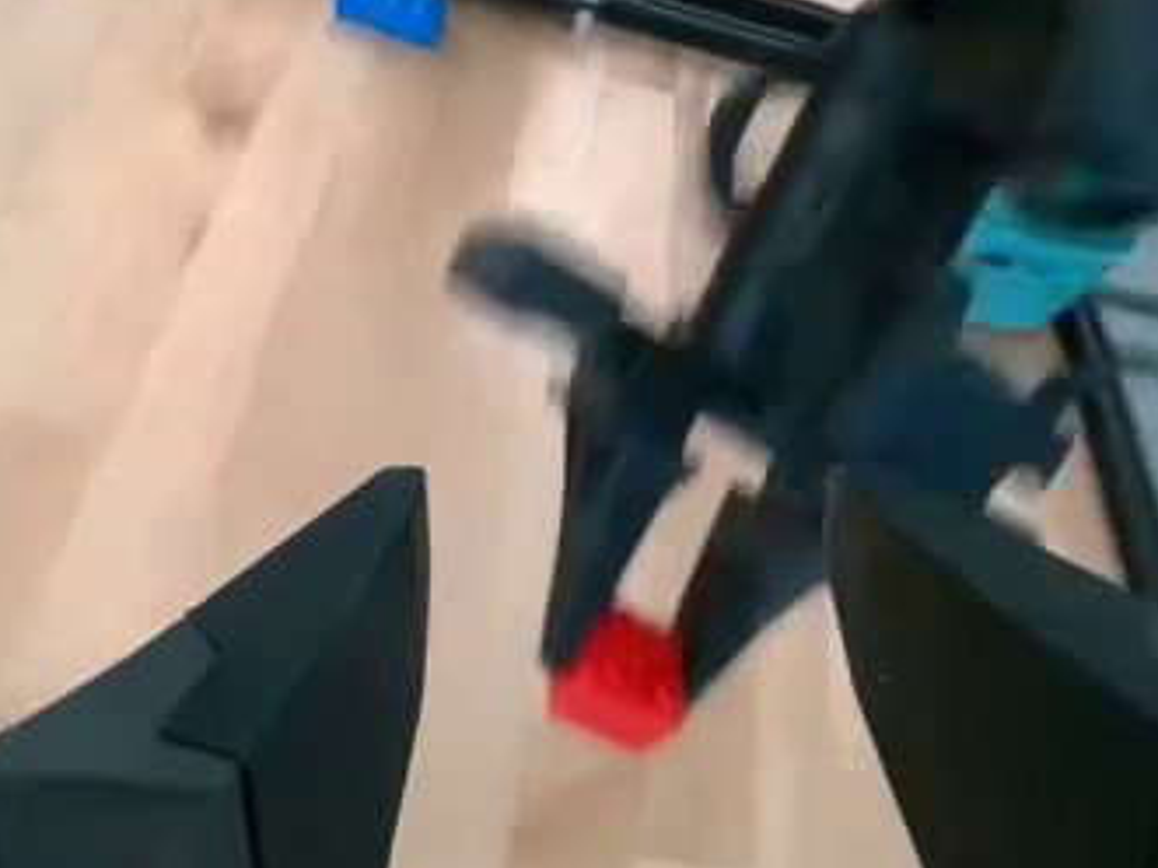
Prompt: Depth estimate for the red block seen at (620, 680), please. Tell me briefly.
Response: The red block seen at (620, 680) has a depth from the camera of 30 cm.

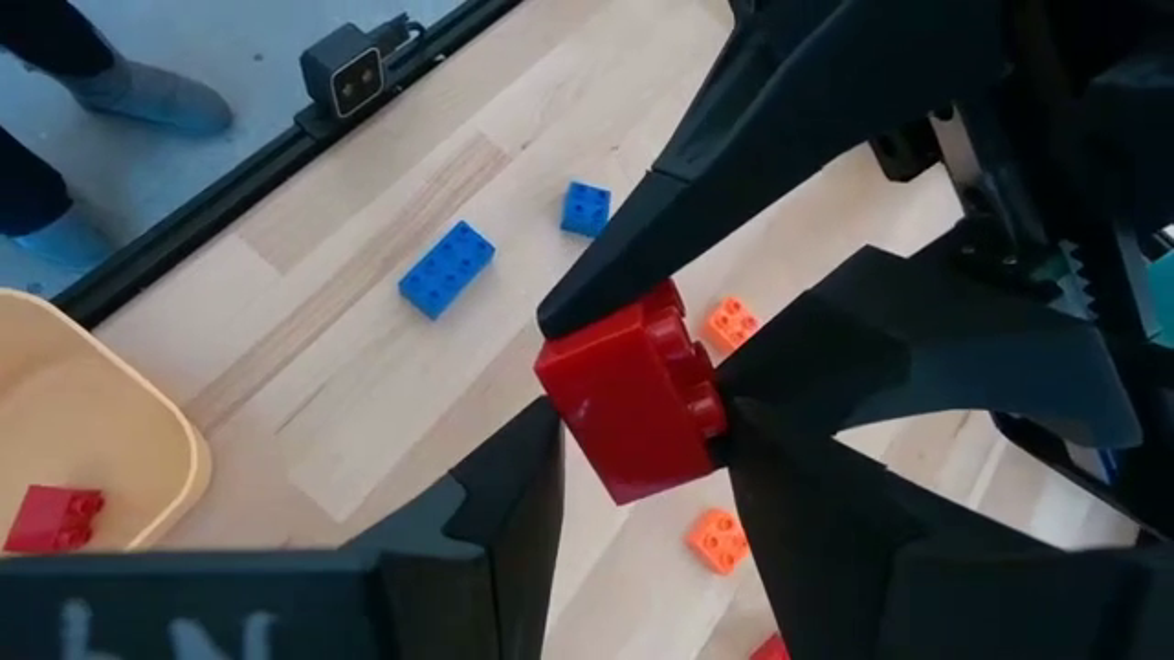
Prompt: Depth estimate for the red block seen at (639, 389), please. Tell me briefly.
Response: The red block seen at (639, 389) has a depth from the camera of 10 cm.

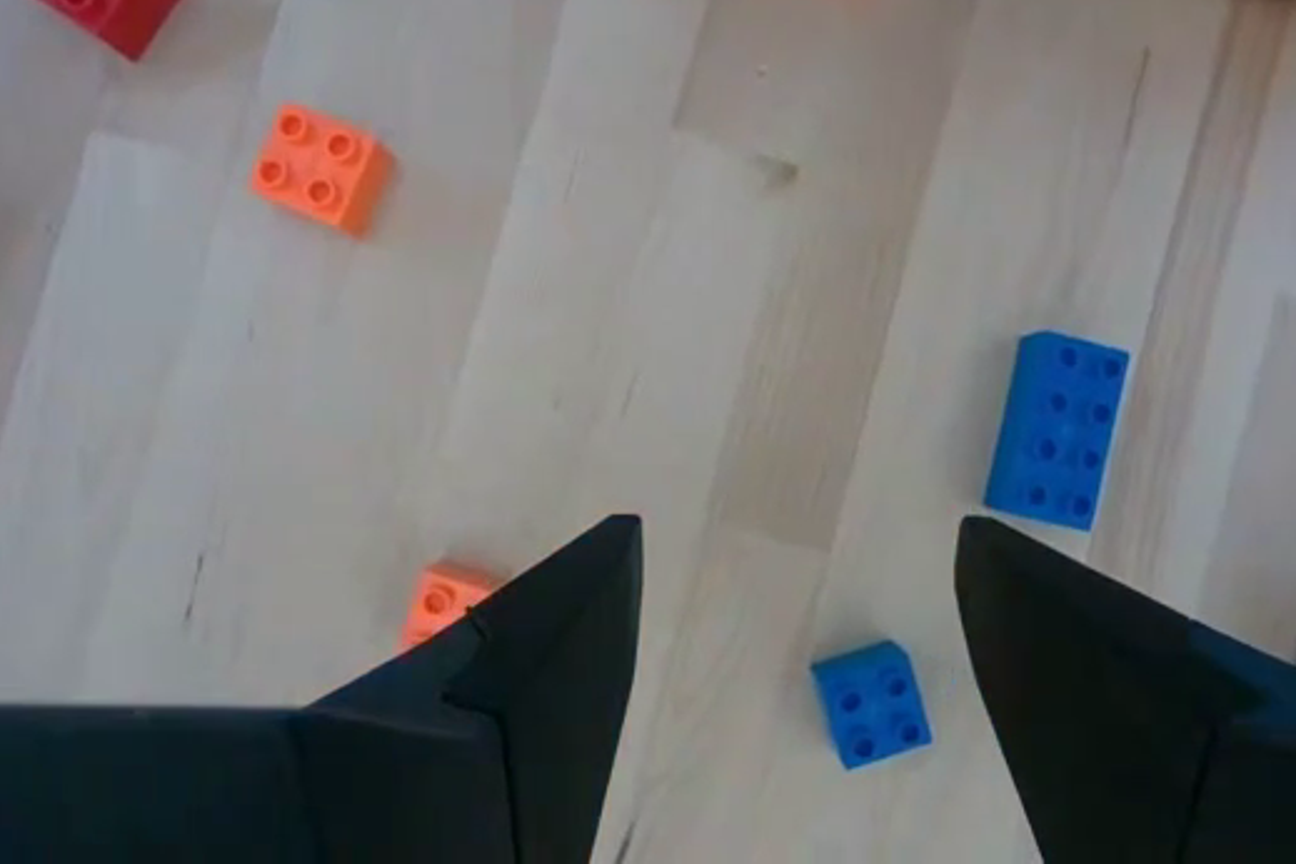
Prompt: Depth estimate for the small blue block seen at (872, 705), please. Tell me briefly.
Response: The small blue block seen at (872, 705) has a depth from the camera of 27 cm.

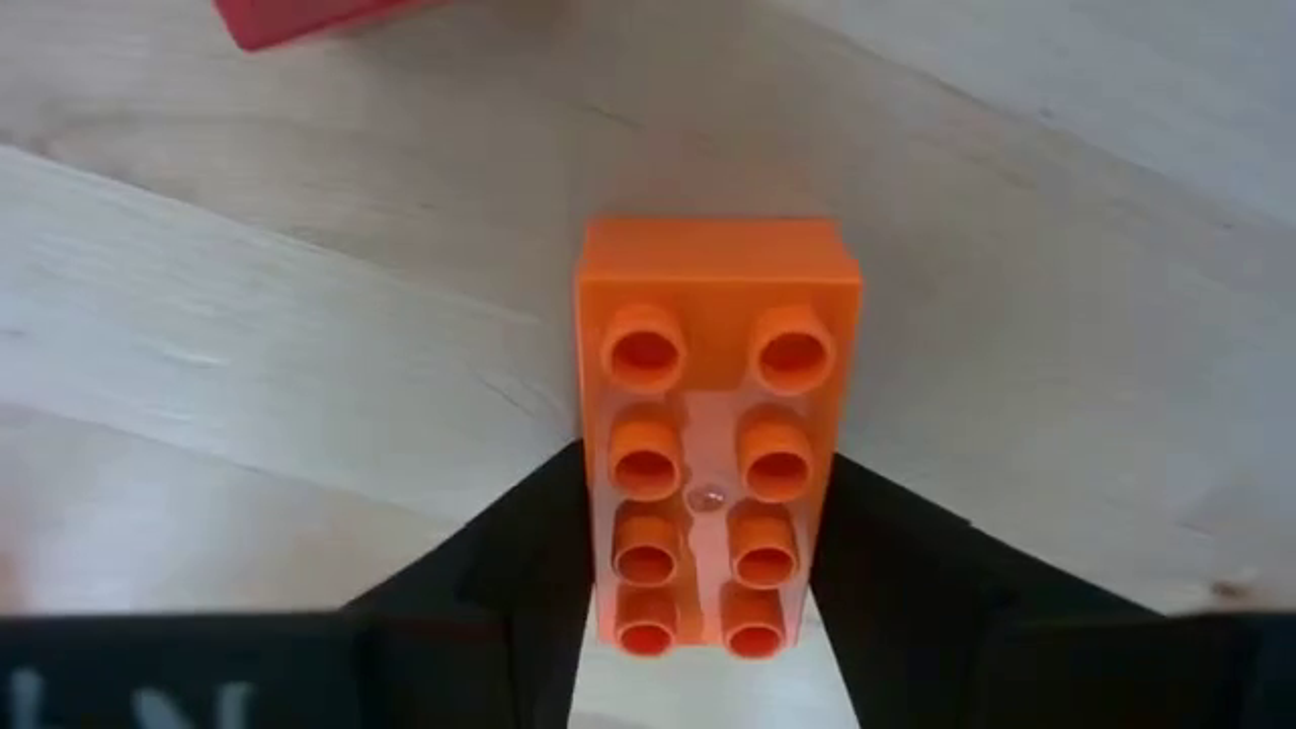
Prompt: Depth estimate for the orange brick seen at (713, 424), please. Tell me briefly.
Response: The orange brick seen at (713, 424) has a depth from the camera of 8 cm.

